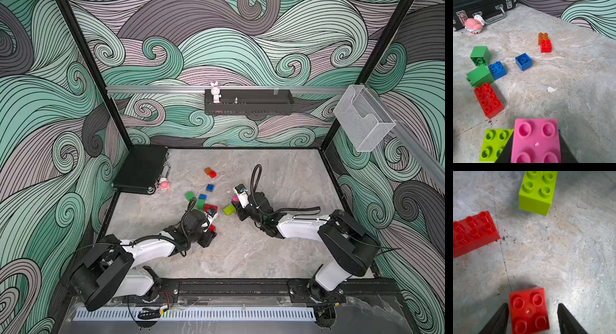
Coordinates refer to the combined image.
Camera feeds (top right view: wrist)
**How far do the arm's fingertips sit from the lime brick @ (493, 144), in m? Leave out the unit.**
0.05

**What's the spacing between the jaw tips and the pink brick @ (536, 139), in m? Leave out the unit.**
0.03

